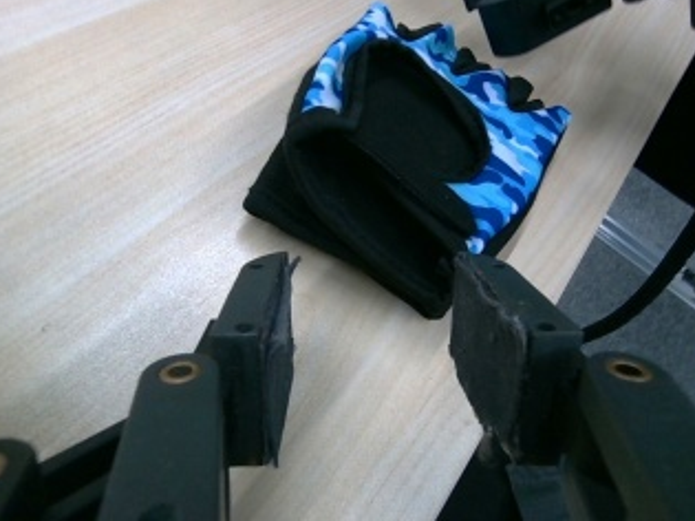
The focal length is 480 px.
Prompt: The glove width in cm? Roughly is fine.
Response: 8

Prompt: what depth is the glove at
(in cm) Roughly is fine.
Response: 13

